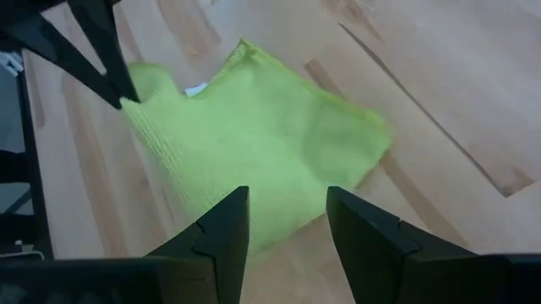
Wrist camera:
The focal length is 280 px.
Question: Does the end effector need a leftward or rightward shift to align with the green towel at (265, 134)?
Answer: left

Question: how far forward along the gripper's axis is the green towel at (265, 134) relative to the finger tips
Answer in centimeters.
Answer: 10.9

